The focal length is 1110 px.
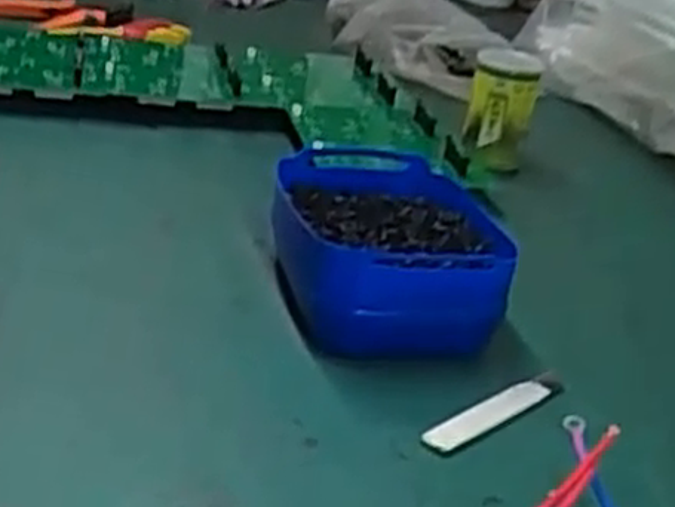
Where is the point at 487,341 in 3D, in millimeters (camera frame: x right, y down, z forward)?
(105, 62, 788)

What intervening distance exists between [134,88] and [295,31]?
18.09 inches

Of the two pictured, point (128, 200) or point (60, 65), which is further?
point (60, 65)

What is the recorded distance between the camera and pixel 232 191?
990mm

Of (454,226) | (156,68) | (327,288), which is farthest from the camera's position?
(156,68)

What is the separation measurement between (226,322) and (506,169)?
0.425 metres

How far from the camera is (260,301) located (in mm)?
843

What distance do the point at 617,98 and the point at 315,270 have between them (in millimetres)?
674

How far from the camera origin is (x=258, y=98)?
3.812 feet

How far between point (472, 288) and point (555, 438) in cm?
12.2

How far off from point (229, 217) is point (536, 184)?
340 millimetres

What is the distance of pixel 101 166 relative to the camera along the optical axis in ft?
3.418

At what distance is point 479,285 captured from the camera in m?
0.756

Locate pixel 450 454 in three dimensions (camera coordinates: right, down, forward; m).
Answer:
(0.068, 0.122, 0.675)

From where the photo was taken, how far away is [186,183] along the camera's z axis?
3.323ft

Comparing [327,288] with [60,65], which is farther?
[60,65]

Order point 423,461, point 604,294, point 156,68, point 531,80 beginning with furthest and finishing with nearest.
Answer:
point 156,68 > point 531,80 > point 604,294 > point 423,461

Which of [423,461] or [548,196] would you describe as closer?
[423,461]

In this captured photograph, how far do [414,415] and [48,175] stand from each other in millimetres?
464

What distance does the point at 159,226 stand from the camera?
941 millimetres

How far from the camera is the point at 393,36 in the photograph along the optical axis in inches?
53.09

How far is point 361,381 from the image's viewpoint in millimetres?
754

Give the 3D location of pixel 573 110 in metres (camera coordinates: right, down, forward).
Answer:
(0.276, -0.168, 1.322)
